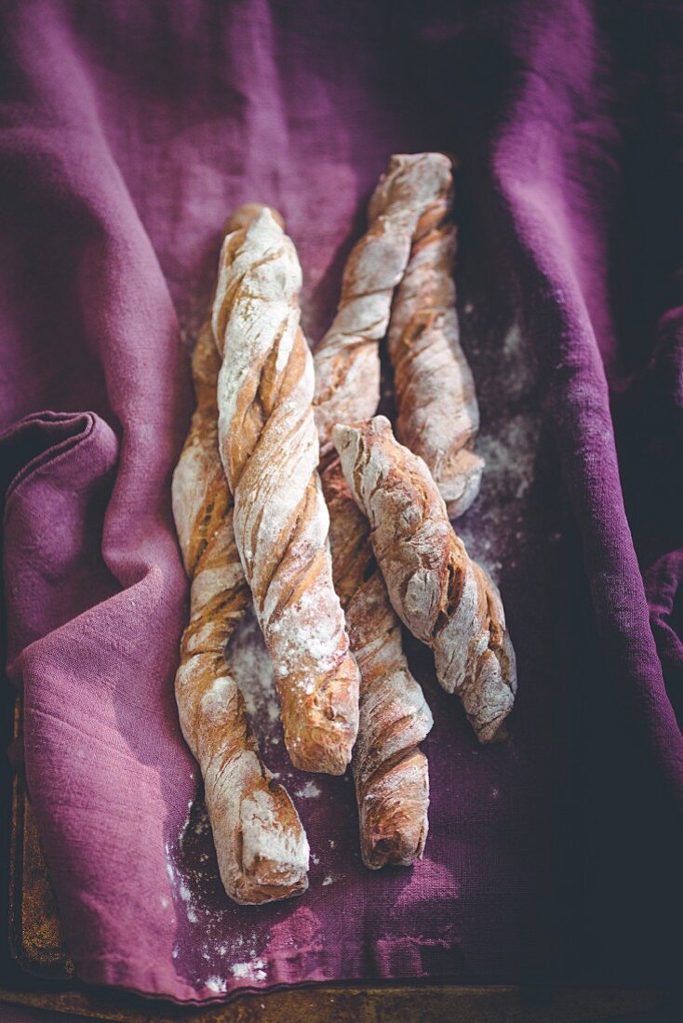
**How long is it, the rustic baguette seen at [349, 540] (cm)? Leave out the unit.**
29

